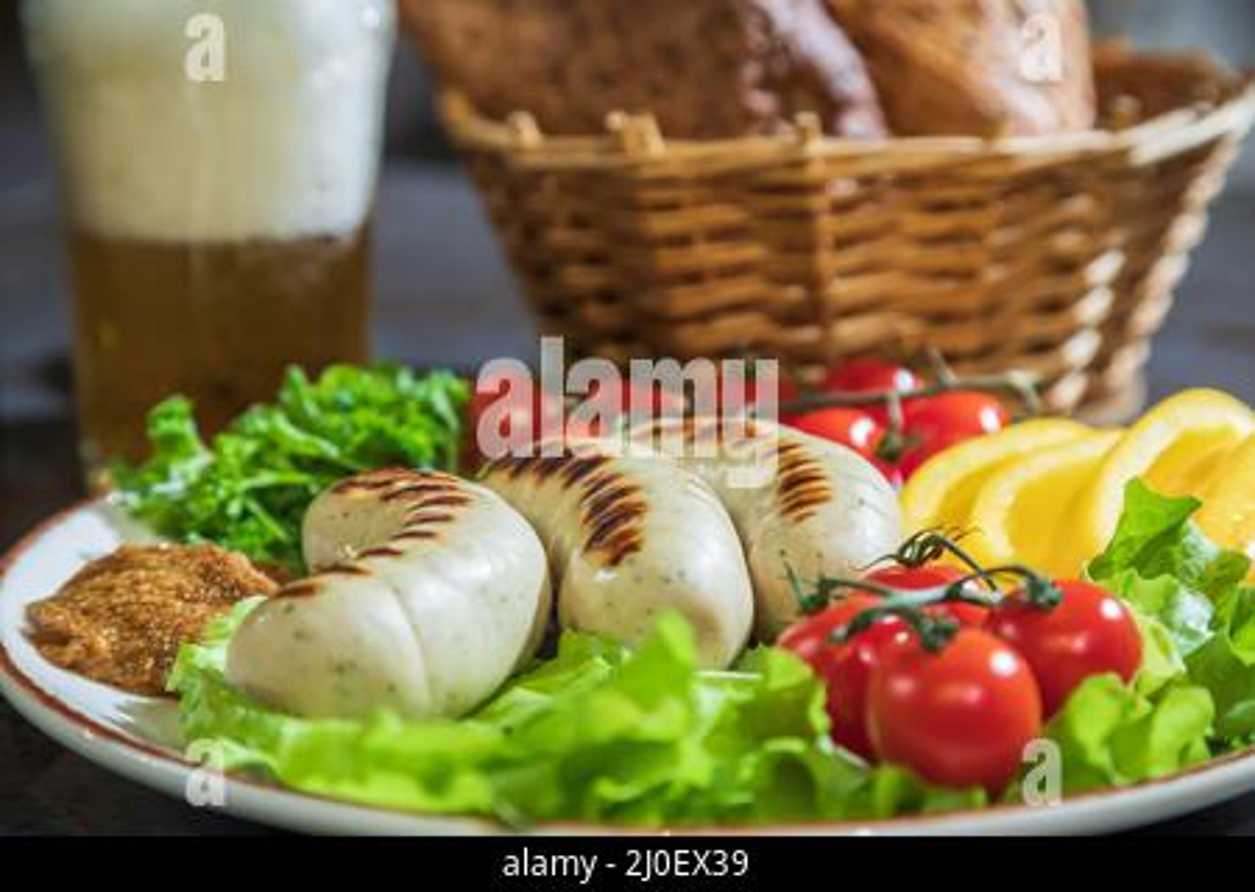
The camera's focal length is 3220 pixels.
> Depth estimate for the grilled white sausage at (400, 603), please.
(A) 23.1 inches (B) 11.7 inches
A
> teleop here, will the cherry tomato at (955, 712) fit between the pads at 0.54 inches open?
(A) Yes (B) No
B
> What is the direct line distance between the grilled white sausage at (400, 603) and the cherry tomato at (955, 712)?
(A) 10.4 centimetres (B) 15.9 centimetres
A
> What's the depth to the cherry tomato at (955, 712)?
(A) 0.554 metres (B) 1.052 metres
A
